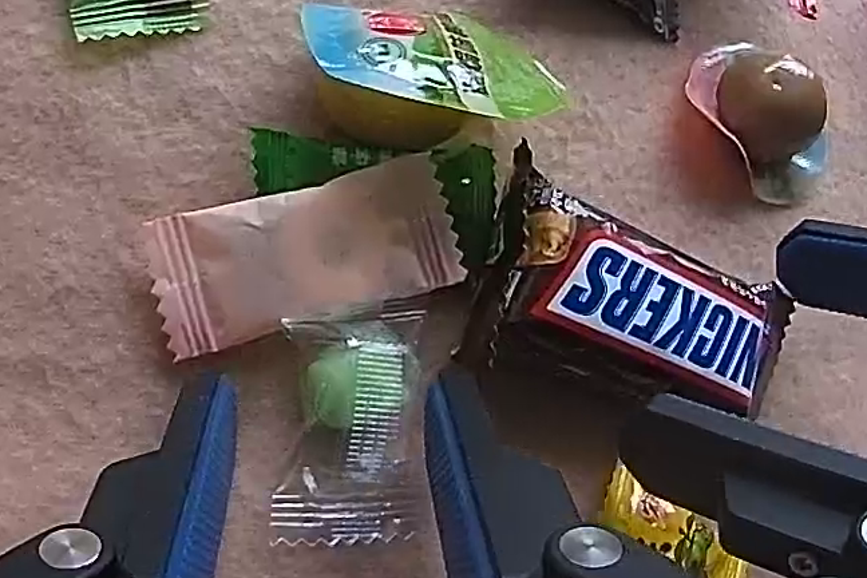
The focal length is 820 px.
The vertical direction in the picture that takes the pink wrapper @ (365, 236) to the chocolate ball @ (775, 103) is up.
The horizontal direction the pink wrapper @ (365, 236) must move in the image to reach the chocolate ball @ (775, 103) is right.
